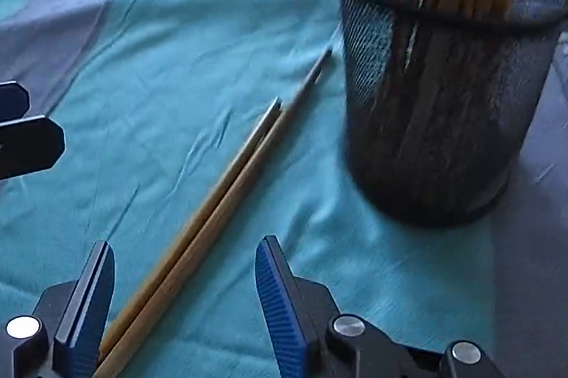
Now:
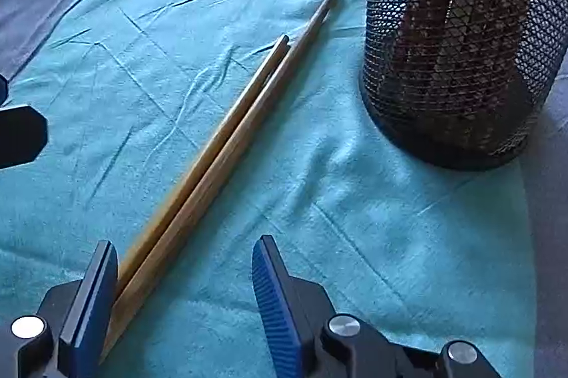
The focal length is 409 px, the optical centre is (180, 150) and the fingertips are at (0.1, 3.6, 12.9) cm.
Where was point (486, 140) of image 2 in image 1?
[454, 200]
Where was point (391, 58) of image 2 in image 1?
[366, 130]
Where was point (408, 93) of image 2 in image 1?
[381, 159]
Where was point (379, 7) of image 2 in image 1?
[352, 83]
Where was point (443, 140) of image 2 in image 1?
[414, 200]
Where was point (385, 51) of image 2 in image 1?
[360, 123]
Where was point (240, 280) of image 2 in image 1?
[225, 323]
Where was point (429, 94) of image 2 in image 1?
[400, 161]
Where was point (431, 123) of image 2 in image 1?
[403, 185]
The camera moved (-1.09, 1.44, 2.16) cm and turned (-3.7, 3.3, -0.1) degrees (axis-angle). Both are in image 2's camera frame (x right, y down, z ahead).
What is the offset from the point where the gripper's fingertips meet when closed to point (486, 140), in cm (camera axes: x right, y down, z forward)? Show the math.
In image 1: (454, 200)
Lens distortion: too large to triangulate
Depth by eye: about 11.0 cm
Right of the camera: about 10.4 cm
Down from the camera: about -0.3 cm
From the fingertips = (right, down, depth) - fingertips = (10.4, -0.3, 11.0) - (0.1, 3.6, 12.9) = (10.3, -3.9, -1.9) cm
Would the fingertips close on that exact spot? no
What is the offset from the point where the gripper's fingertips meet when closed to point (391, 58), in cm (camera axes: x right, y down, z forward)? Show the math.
In image 1: (366, 130)
Lens distortion: too large to triangulate
Depth by eye: about 12.2 cm
Right of the camera: about 7.1 cm
Down from the camera: about -3.1 cm
From the fingertips = (right, down, depth) - fingertips = (7.1, -3.1, 12.2) - (0.1, 3.6, 12.9) = (7.0, -6.7, -0.7) cm
Would the fingertips close on that exact spot? no
